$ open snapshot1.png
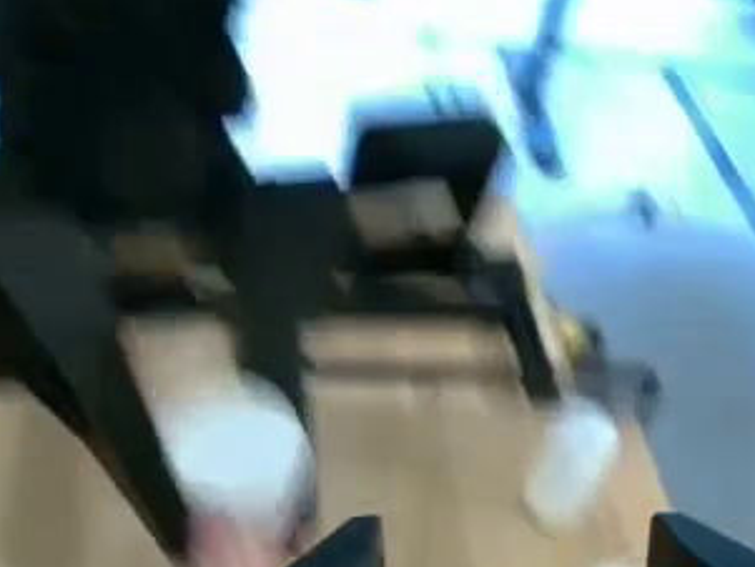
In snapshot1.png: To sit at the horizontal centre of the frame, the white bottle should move left.
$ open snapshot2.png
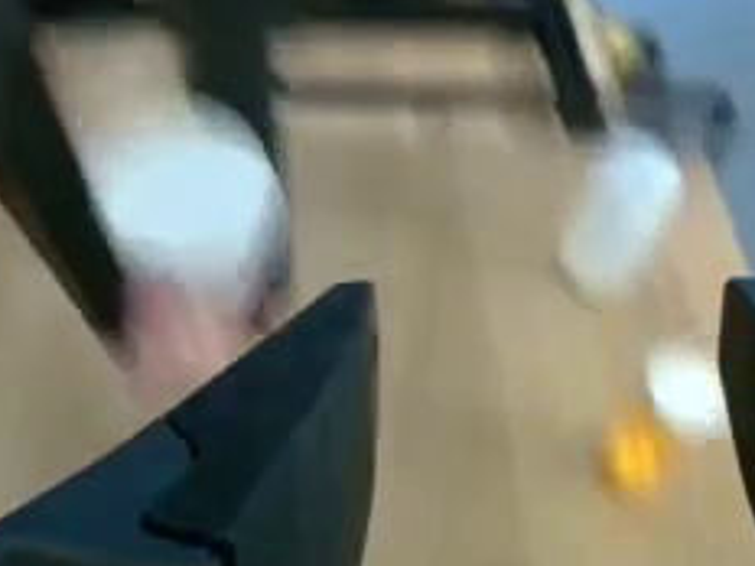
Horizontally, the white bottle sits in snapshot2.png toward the right.
